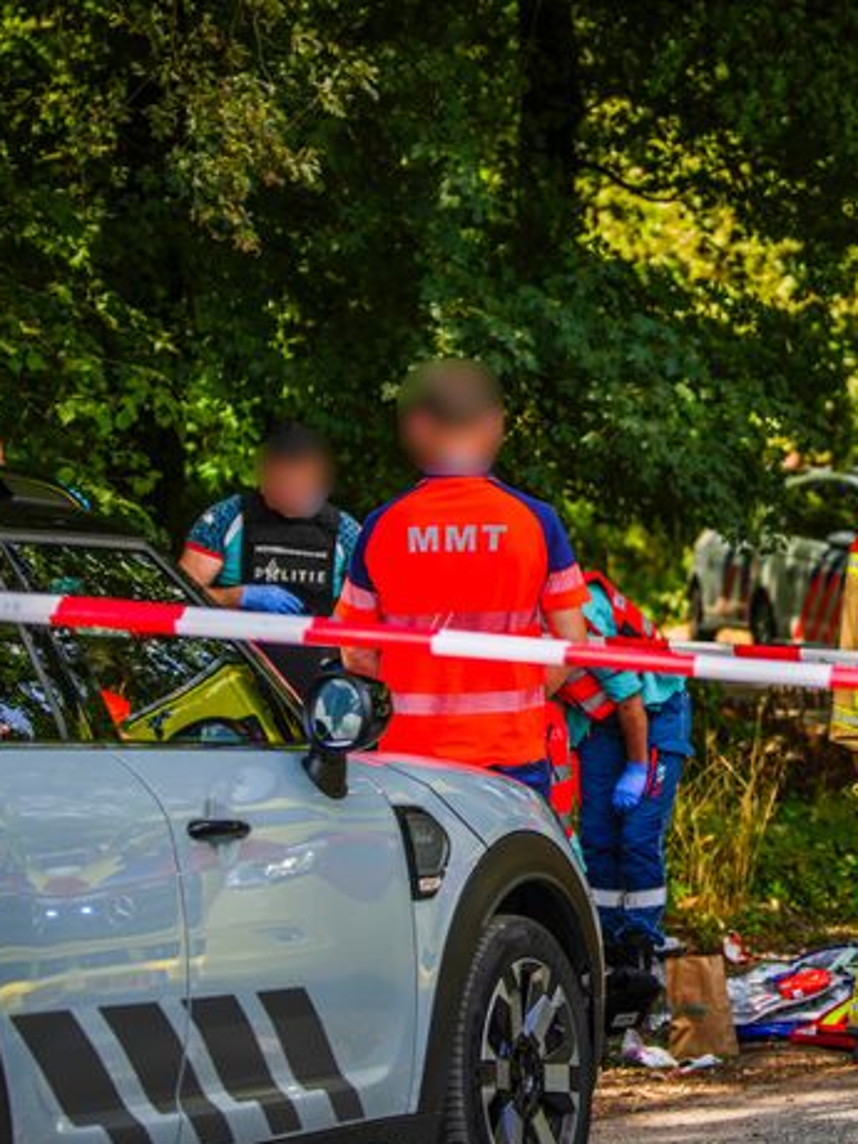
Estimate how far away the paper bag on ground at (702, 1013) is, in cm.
970.3
